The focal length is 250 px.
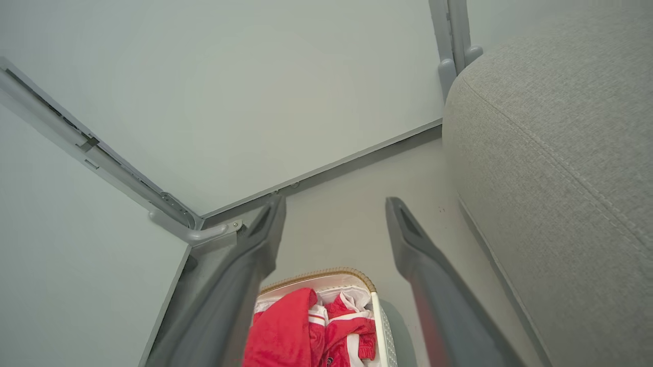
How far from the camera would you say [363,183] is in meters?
0.780

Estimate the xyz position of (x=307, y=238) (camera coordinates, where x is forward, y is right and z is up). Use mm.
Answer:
(731, -54, -167)

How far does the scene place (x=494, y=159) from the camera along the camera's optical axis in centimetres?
28.5

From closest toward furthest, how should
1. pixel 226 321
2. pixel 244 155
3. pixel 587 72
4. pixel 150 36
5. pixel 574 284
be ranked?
pixel 226 321 < pixel 574 284 < pixel 587 72 < pixel 150 36 < pixel 244 155

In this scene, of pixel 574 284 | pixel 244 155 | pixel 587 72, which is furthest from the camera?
pixel 244 155

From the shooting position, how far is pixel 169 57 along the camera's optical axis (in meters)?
0.581

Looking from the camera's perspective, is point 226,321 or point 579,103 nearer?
point 226,321

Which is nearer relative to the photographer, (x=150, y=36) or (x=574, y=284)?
(x=574, y=284)

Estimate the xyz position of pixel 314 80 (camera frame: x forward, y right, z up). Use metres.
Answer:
(0.628, -0.028, 0.254)

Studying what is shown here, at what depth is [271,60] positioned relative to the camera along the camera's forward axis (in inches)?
23.40

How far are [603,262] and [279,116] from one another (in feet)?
2.165

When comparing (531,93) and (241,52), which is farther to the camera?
(241,52)

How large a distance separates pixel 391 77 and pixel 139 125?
0.702 metres

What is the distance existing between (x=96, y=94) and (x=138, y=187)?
0.299m

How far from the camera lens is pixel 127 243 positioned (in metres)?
0.663

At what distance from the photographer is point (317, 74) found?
0.618 m

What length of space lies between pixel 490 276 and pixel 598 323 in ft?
1.002

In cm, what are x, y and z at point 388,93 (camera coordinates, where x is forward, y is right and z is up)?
(65.3, 16.4, 23.1)

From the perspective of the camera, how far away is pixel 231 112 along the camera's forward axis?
0.677 metres

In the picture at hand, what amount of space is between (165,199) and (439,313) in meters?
1.003

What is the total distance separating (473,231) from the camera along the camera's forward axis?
0.527 meters

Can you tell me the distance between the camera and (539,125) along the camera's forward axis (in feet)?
0.781

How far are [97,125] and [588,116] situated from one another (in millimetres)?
1004
